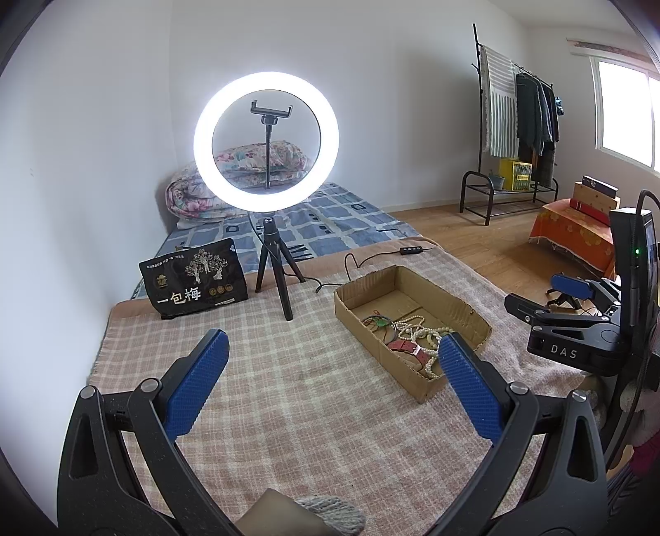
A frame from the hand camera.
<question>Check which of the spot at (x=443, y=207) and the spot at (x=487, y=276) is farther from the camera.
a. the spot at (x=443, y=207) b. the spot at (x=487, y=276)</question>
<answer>a. the spot at (x=443, y=207)</answer>
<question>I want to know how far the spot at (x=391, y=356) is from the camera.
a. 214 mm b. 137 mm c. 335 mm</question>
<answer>c. 335 mm</answer>
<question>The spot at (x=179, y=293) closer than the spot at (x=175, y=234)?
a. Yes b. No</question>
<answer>a. Yes</answer>
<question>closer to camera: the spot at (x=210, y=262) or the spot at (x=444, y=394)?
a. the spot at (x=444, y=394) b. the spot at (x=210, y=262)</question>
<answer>a. the spot at (x=444, y=394)</answer>
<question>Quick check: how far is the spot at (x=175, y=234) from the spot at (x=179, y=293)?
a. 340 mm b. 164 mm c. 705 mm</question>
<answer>c. 705 mm</answer>
